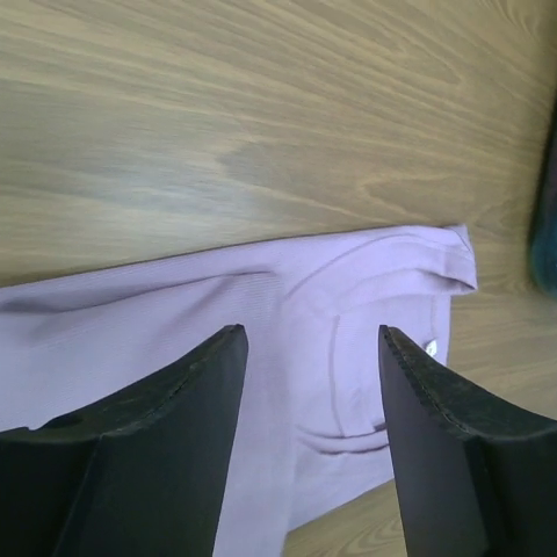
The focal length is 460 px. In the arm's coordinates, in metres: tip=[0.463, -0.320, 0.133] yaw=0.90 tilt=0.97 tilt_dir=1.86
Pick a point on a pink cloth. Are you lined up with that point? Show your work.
Pink cloth: at (43, 348)
Spot straight below the gripper: (177, 292)
Offset right in the picture ~ -0.063 m
Offset up in the picture ~ -0.019 m
Picture right, in the arm's axes = (cos(yaw), sin(yaw)) = (cos(0.90), sin(0.90)) = (0.622, 0.783)
Picture up, in the arm's axes = (-sin(yaw), cos(yaw)) = (-0.783, 0.622)
Move = offset right * picture right + offset up * picture up = -0.063 * (0.622, 0.783) + (-0.019) * (-0.783, 0.622) = (-0.024, -0.061) m
Goal = tip + move = (0.463, -0.320) + (-0.024, -0.061) = (0.439, -0.381) m
Distance to move = sqrt((-0.024)**2 + (-0.061)**2) = 0.066 m
Lined up (within 0.02 m)? 0.066 >= 0.02, so no
